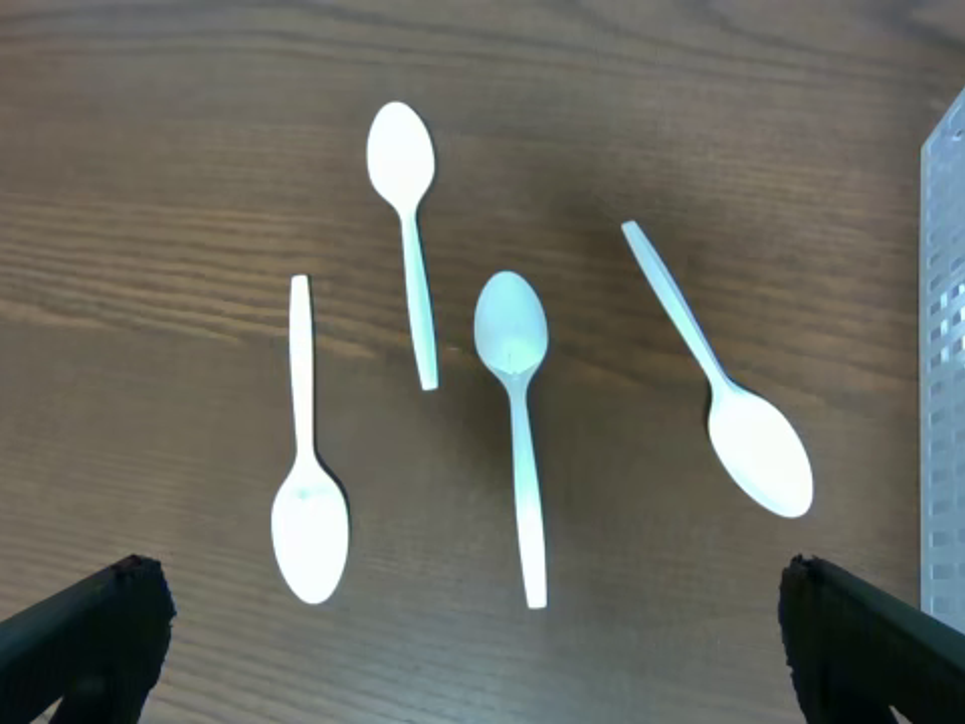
* **fingertip distance (the white spoon @ [308, 513]) (centimeters):** 23.8
